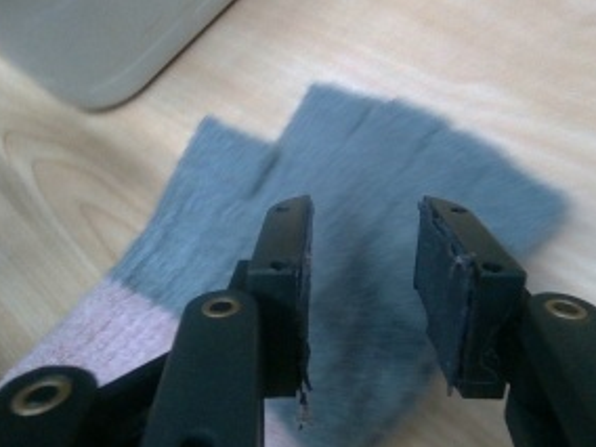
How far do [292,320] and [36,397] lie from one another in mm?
34

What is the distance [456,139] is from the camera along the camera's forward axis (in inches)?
5.87

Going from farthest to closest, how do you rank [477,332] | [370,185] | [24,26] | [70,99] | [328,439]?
[70,99] → [24,26] → [370,185] → [328,439] → [477,332]

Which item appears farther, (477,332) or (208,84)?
(208,84)

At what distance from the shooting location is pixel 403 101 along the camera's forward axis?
0.17m

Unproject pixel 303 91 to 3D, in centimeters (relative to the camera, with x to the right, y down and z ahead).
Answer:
(0.2, -5.5, 18.9)

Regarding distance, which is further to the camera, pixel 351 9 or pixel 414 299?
pixel 351 9

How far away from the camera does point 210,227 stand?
0.402 ft

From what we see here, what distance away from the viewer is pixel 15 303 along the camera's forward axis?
0.585 ft

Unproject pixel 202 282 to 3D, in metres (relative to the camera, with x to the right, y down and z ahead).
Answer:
(-0.024, 0.015, 0.119)

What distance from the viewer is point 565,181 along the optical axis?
147 millimetres

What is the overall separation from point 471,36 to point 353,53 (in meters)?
0.05

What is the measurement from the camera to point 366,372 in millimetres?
123

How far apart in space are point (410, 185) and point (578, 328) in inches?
3.16

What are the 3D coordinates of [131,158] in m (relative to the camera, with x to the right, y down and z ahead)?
(-0.070, -0.027, 0.195)

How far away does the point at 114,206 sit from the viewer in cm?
18.6

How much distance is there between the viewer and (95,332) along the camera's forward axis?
120 mm

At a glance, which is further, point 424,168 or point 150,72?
point 150,72

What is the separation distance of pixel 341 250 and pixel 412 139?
0.133ft

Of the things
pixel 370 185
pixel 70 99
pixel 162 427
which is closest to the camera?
pixel 162 427

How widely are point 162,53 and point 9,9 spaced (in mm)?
60

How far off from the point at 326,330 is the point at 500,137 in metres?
0.10

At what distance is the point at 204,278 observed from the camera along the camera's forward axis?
4.70 inches
